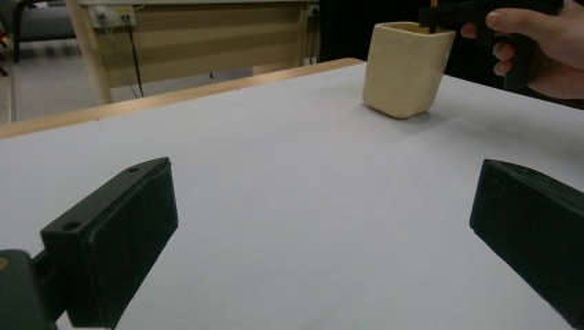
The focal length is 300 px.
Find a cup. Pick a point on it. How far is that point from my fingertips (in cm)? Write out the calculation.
Where the fingertips would meet: pixel (318, 170), depth: about 11.2 cm
Cup: pixel (408, 51), depth: about 35.9 cm
Forward = object depth - fingertip depth = 35.9 - 11.2 = 24.7 cm
Right of the fingertips: about 13.0 cm
Down from the fingertips: about -13.9 cm
Total distance = sqrt(forward^2 + right^2 + down^2) = sqrt(24.7^2 + 13.0^2 + (-13.9)^2) = 31.2 cm
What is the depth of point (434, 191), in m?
0.28
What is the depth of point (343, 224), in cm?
24.0
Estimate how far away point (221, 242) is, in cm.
21.7
